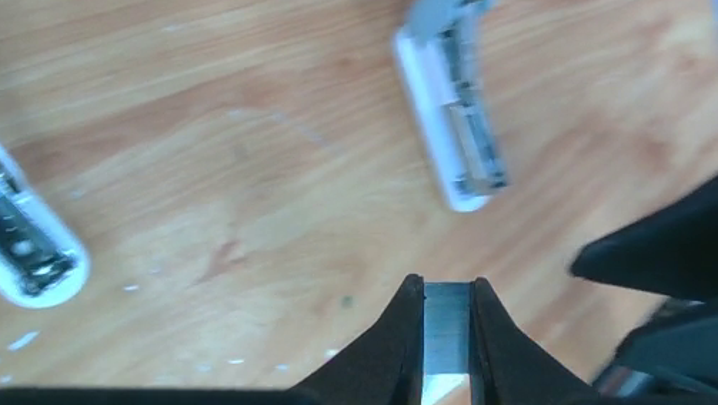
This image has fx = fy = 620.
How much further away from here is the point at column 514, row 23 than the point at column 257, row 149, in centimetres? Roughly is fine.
9 centimeters
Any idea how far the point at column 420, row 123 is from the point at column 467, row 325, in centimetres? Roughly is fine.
22 centimeters
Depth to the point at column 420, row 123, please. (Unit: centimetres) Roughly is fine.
33 centimeters
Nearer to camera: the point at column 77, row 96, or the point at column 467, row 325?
the point at column 467, row 325
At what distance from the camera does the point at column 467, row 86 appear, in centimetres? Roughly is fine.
31 centimeters
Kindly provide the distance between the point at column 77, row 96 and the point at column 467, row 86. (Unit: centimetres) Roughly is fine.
17 centimeters
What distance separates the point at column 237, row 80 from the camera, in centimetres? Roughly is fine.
28 centimeters
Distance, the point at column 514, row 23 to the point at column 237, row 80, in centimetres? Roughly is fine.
19 centimeters
